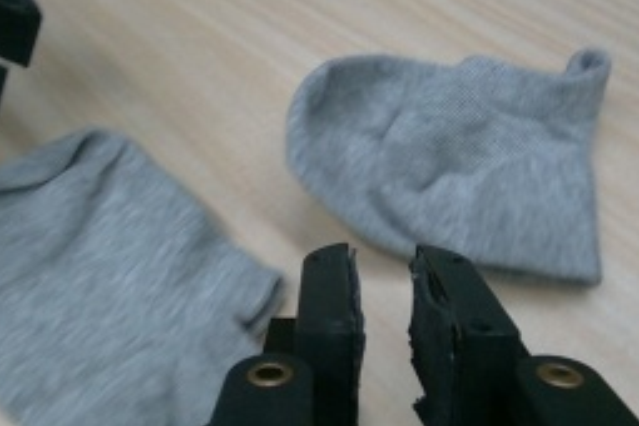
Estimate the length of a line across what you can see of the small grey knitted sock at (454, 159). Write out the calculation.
True size ≈ 8.8 cm
Edges: (289, 152), (590, 166)
Apparent size = √((590 - 289)² + (166 - 152)²) = 301 px
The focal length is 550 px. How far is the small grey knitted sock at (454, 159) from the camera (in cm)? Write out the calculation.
Distance = focal length · true size / apparent size = 550 · 8.8 / 301 = 16.1 cm
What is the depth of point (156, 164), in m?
0.186
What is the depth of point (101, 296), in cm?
16.6
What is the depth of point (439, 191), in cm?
16.3
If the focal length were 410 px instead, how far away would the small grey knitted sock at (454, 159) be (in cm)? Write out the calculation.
Distance = focal length · true size / apparent size = 410 · 8.8 / 301 = 12.0 cm
